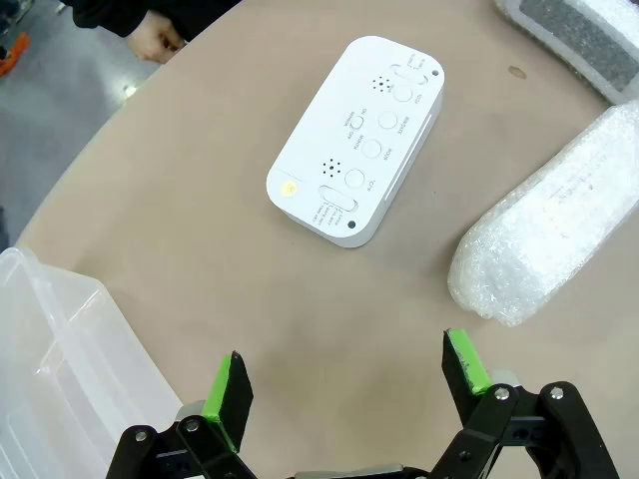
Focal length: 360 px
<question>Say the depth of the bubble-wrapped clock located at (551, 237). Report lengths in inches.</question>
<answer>6.0 in</answer>
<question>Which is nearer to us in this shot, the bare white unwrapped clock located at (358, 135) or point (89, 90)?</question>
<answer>the bare white unwrapped clock located at (358, 135)</answer>
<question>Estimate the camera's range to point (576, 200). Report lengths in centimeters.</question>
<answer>15.1 cm</answer>
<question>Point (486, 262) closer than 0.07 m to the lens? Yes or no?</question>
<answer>no</answer>
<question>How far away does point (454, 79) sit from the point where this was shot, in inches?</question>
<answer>9.8 in</answer>
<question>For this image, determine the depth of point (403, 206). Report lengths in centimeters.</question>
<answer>24.6 cm</answer>
